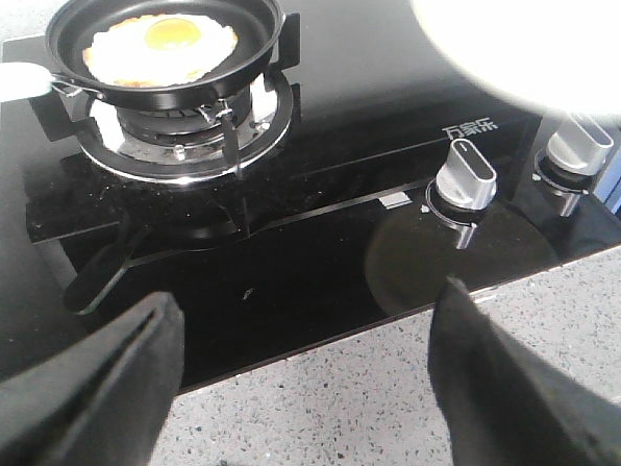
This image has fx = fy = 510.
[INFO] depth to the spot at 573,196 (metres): 0.370
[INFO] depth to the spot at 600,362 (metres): 0.294
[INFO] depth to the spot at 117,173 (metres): 0.377
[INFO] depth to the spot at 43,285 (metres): 0.324
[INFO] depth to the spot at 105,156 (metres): 0.384
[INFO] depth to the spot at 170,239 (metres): 0.346
